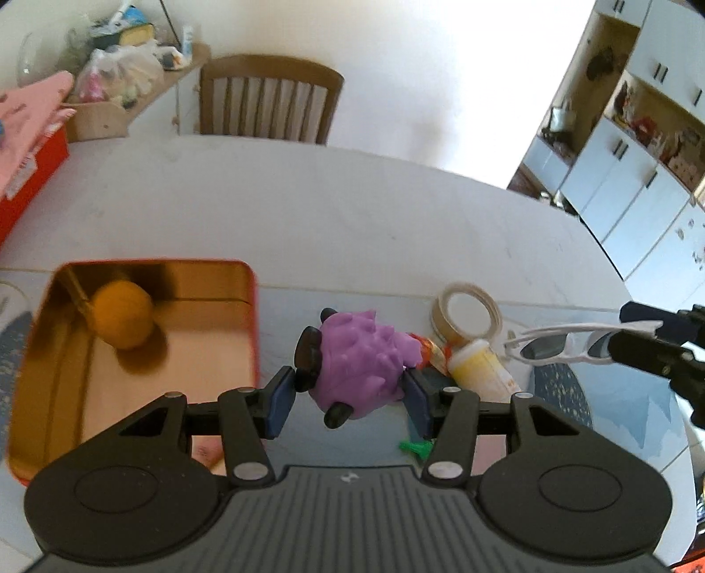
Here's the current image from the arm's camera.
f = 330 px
<question>From this vantage point, how far off is the spot at pixel x=628, y=277?
(A) 1.65 metres (B) 0.92 metres</question>
<answer>A</answer>
<question>Camera-wise, the spot at pixel x=398, y=49 or the spot at pixel x=543, y=193, which is closer?
(A) the spot at pixel x=398, y=49 (B) the spot at pixel x=543, y=193</question>
<answer>A</answer>
<question>What's the z-distance of the spot at pixel x=175, y=405 from the camera?
(A) 0.08 metres (B) 0.12 metres</question>
<answer>A</answer>
<question>Find the depth of the spot at pixel x=282, y=235.
(A) 0.99 metres (B) 0.60 metres (C) 0.36 metres (D) 0.22 metres</question>
<answer>C</answer>
